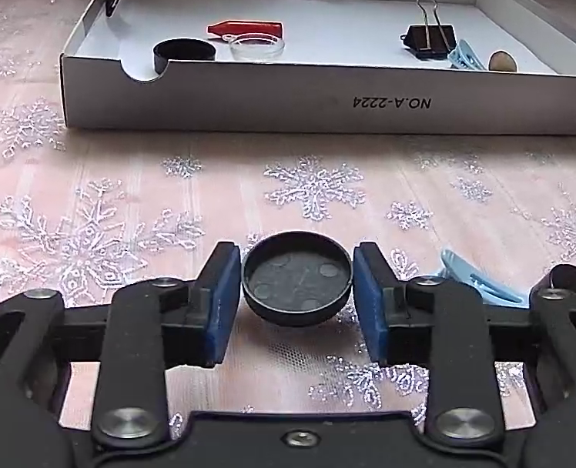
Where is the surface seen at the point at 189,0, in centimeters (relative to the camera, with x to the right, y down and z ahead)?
(-7.7, -17.5, 40.7)

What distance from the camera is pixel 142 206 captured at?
0.211 metres

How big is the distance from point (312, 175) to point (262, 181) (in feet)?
0.069

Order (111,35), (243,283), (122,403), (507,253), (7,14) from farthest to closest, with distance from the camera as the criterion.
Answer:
(7,14) → (111,35) → (507,253) → (243,283) → (122,403)

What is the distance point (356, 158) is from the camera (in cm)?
24.7

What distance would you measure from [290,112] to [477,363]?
0.189 meters

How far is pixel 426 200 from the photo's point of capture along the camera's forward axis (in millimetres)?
228

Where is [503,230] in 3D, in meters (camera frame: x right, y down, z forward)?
(0.084, 0.001, 0.216)

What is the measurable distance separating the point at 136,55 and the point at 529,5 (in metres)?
0.283

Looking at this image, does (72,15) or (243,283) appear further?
(72,15)

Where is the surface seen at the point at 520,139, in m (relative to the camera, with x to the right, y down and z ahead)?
(0.118, -0.045, 0.273)

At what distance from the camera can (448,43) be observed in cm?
35.0

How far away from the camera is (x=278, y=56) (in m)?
0.328

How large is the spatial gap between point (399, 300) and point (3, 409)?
74mm

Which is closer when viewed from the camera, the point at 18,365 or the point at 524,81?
the point at 18,365

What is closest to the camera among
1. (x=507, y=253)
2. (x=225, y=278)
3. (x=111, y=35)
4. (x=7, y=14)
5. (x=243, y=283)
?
(x=225, y=278)

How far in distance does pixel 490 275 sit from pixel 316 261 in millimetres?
67

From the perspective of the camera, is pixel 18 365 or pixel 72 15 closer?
pixel 18 365

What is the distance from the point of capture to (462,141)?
0.873ft

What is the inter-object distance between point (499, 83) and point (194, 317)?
0.209 meters

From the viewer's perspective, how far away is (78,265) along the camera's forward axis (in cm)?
18.4

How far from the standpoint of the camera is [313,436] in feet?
0.212

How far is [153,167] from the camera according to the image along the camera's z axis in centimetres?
23.0
